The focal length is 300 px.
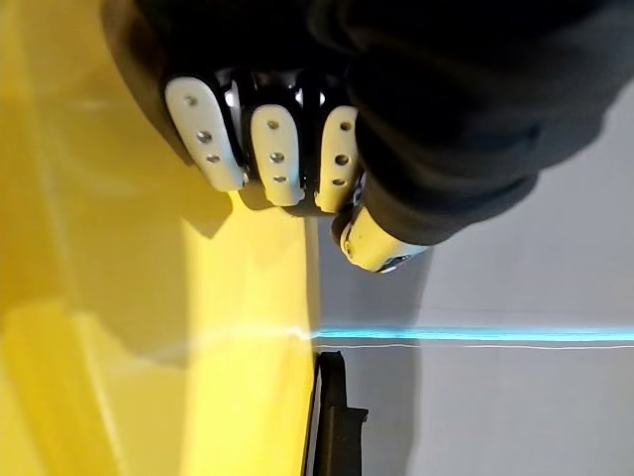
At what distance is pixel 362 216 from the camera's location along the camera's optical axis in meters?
0.09

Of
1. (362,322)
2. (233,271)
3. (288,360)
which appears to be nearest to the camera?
(233,271)

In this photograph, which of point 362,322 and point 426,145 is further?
point 362,322

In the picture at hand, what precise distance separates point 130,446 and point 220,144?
105mm

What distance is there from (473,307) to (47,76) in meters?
0.81

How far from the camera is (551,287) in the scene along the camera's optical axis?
71.6cm

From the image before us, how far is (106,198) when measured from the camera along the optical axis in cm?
9.8

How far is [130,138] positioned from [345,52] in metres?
0.07

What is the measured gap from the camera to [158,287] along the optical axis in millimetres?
112

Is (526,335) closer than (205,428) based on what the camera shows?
No

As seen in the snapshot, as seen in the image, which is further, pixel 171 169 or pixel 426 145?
pixel 171 169

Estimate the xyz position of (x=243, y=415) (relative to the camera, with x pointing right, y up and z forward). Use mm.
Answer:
(-43, -88, 157)

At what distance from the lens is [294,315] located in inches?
9.22

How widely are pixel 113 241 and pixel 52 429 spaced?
0.188ft

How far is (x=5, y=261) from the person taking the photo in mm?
77

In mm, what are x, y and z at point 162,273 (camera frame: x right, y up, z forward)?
(-57, -9, 105)

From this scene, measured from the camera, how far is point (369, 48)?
0.06 meters

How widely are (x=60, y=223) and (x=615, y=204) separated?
3.048ft

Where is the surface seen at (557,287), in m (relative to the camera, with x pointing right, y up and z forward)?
(0.552, -0.095, 0.716)

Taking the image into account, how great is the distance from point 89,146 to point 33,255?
0.04 metres

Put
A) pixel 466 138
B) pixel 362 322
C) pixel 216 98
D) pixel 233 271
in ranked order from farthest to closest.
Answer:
pixel 362 322 > pixel 233 271 > pixel 216 98 > pixel 466 138

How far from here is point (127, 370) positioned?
0.11m

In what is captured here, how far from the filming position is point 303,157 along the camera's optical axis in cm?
9.3
